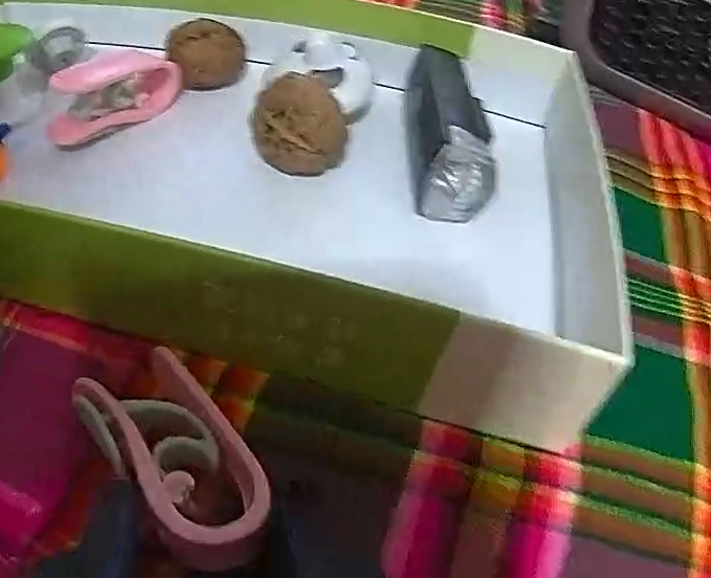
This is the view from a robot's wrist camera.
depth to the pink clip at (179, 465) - 0.11 meters
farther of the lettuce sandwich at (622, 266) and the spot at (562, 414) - lettuce sandwich not found
